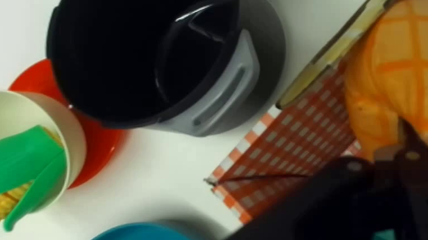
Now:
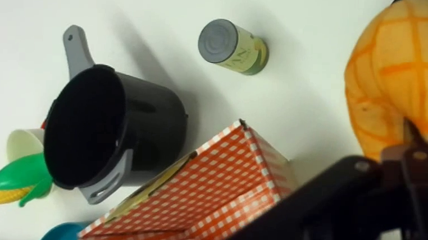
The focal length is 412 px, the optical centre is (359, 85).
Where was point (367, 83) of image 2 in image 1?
moved
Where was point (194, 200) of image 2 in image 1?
hidden
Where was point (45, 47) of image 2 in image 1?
out of view
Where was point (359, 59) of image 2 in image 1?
moved
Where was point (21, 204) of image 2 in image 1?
[8, 226]
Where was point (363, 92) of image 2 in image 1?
moved
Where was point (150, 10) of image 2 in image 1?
out of view
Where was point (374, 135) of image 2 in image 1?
moved
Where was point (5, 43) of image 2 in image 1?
out of view
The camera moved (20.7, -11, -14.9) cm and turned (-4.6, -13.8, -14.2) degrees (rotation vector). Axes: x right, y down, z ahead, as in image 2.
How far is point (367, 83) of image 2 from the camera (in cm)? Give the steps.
Same point in image 1: it moved, so can't triangulate
Estimated depth: about 14.6 cm
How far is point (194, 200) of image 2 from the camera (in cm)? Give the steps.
Same point in image 1: hidden, so can't triangulate
Estimated depth: about 37.9 cm
